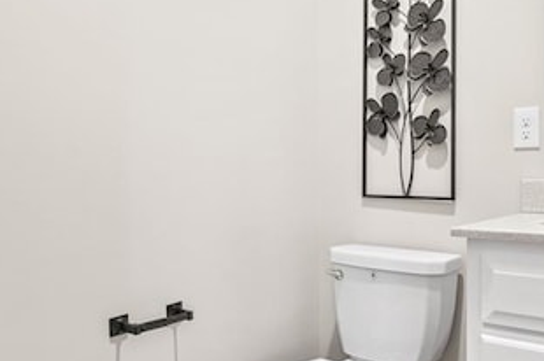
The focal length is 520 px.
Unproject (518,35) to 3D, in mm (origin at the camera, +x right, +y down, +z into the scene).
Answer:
(747, -439, 1486)

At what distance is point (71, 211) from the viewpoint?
1.32 meters

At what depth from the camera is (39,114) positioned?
50.3 inches

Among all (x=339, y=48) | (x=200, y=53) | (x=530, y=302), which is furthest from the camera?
(x=339, y=48)

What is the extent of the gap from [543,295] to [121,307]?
40.1 inches

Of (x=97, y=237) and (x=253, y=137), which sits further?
(x=253, y=137)

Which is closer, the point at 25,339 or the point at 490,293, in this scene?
the point at 490,293

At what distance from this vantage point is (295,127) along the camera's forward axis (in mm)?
1907

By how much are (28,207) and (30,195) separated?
0.09ft

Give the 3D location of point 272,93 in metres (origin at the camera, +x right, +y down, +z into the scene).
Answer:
(0.02, -0.29, 1.82)

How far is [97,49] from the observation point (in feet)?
4.52

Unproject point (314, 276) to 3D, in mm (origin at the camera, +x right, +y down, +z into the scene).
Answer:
(173, 365, 1983)

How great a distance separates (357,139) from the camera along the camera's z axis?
188 cm

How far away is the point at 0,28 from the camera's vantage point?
4.02 ft

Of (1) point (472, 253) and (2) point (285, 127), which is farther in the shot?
(2) point (285, 127)

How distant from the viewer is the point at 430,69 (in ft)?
5.45

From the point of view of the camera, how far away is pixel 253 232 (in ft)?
5.74

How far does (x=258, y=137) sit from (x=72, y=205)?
64 cm

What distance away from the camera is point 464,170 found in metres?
1.59

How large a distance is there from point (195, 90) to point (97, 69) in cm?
29

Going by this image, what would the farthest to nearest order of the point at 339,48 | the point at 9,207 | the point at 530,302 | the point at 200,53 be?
the point at 339,48 → the point at 200,53 → the point at 9,207 → the point at 530,302

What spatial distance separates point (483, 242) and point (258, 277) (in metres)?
0.90

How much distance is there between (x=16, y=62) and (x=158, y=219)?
1.63 ft
